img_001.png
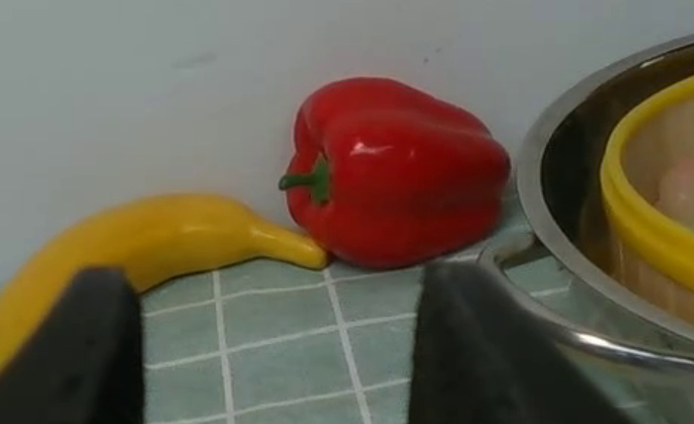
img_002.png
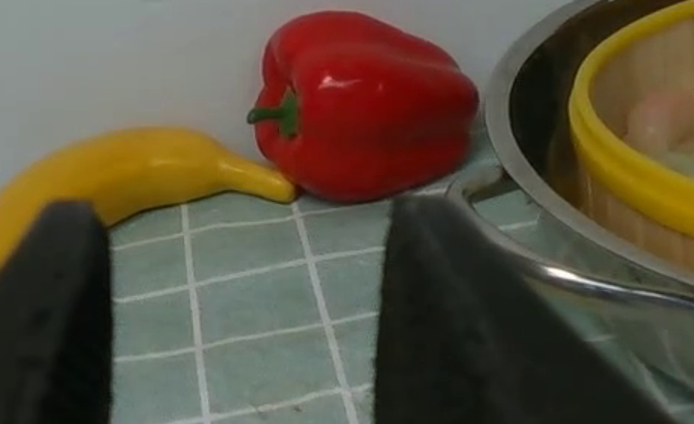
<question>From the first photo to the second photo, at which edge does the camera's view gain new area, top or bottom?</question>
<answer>Bottom.</answer>
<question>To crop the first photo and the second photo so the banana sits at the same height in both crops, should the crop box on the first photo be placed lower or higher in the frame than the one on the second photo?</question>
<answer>Lower.</answer>
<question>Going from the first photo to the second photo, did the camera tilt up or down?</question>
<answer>Down.</answer>
